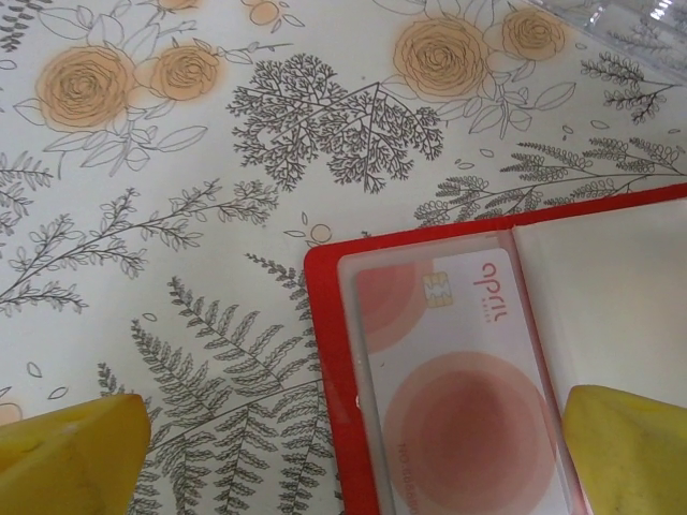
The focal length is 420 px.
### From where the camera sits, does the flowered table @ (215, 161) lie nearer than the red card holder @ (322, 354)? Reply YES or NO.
NO

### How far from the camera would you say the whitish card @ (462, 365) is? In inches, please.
5.3 inches

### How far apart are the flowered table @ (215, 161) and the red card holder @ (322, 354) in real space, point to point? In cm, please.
8.5 centimetres

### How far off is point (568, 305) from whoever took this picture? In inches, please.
5.6 inches

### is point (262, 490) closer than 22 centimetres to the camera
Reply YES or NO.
YES

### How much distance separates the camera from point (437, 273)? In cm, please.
14.2 centimetres

